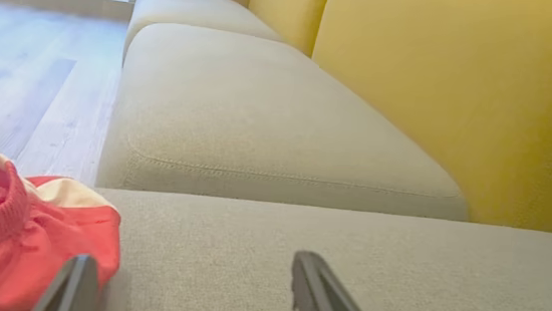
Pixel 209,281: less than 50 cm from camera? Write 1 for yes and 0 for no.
1
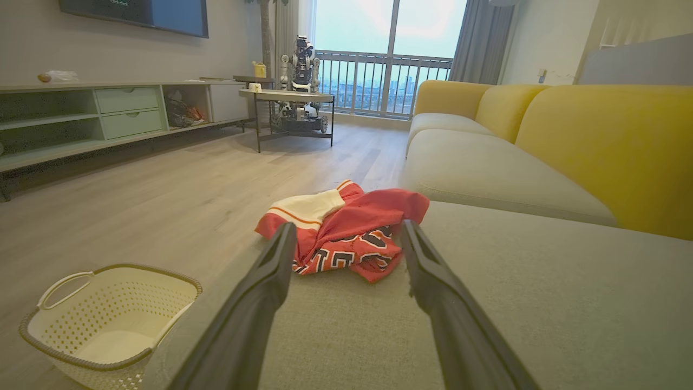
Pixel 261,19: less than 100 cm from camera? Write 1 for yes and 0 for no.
0
